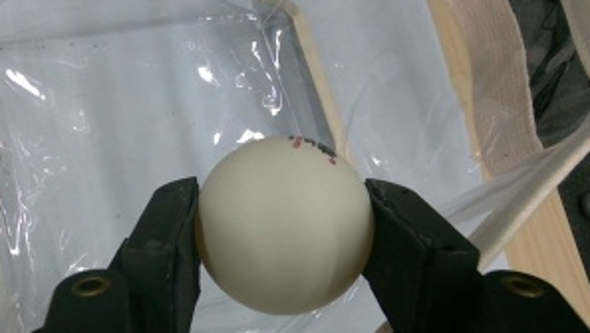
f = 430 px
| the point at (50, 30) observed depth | 28.6 centimeters |
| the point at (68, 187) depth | 26.7 centimeters |
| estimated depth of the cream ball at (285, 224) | 8.2 centimeters |
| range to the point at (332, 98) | 34.6 centimeters |
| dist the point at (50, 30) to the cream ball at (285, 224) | 28.4 centimeters |
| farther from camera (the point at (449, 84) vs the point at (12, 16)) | The point at (449, 84) |
